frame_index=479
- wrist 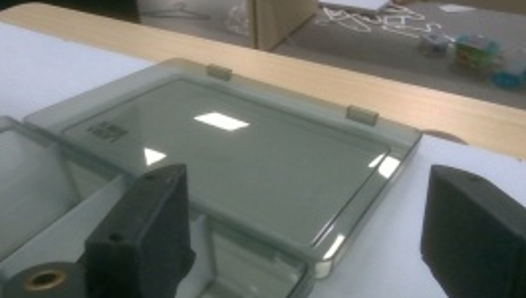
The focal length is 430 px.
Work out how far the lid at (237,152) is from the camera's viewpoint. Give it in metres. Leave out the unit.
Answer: 0.268
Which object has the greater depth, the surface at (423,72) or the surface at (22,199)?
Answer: surface at (423,72)
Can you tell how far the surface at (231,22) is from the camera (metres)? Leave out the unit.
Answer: 2.163
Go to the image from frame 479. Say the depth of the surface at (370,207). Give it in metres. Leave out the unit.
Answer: 0.218
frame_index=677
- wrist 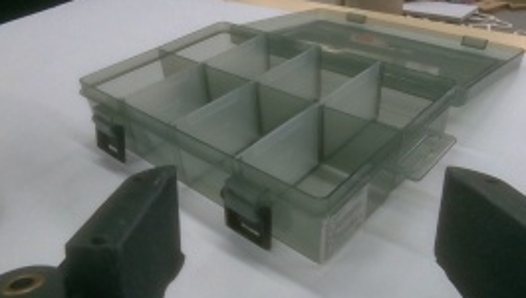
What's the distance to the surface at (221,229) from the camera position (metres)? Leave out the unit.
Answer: 0.220
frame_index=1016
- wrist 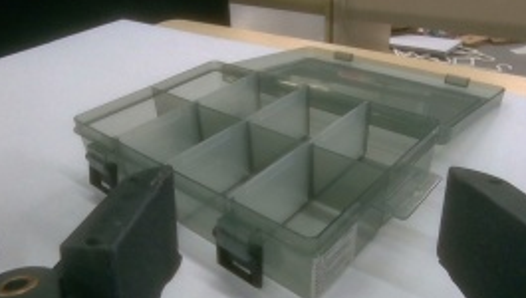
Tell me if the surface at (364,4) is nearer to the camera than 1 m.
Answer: no
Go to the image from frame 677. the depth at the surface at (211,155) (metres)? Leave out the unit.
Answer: 0.205
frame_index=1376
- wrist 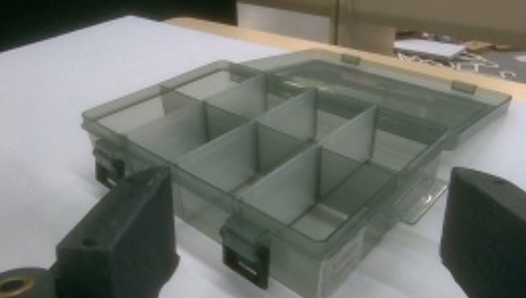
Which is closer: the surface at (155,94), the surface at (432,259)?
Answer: surface at (432,259)
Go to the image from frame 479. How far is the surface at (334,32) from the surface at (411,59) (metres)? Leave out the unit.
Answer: 0.403
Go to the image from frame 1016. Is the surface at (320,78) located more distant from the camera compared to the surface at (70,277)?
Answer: yes
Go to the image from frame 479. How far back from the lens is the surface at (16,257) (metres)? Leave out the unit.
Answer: 0.160
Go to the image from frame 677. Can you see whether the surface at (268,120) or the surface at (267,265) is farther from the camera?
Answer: surface at (268,120)
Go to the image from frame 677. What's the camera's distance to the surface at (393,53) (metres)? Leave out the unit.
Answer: 0.372
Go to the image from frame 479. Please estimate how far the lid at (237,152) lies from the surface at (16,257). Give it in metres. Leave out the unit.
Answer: 0.138
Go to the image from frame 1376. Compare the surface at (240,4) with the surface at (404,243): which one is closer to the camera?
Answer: surface at (404,243)
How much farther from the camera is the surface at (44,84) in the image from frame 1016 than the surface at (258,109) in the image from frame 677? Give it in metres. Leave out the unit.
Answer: 0.187
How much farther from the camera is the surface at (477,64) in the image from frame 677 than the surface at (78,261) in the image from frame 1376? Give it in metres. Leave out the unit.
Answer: 0.274
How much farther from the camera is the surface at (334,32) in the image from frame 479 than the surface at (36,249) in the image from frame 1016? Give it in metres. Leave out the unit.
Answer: 1.801
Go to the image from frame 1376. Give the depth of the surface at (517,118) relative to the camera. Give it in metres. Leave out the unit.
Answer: 0.346
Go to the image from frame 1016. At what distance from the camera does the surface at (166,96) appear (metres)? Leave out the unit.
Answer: 0.307
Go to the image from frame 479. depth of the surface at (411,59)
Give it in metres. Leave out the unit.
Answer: 1.819
